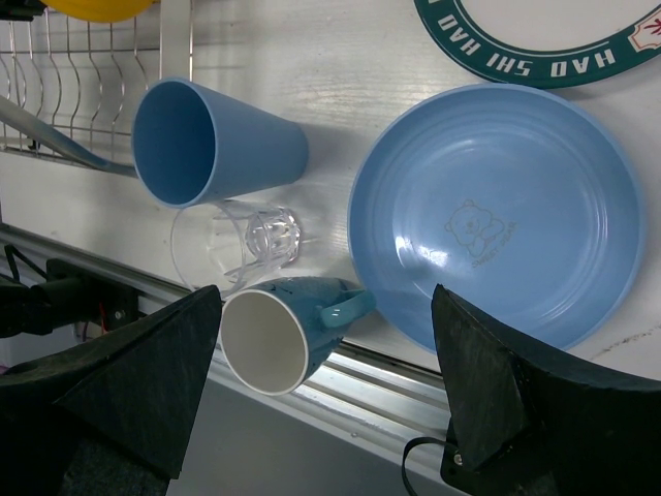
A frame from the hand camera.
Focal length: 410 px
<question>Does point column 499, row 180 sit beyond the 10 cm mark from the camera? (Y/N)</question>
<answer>Y.</answer>
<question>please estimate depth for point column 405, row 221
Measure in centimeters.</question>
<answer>33.3 cm.</answer>
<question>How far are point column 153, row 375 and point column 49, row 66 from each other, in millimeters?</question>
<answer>622 mm.</answer>
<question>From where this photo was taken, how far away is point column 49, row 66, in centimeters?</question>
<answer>53.8 cm.</answer>
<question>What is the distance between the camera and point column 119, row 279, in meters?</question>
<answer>0.534 m.</answer>
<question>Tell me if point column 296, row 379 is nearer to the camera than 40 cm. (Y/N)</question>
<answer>Y.</answer>
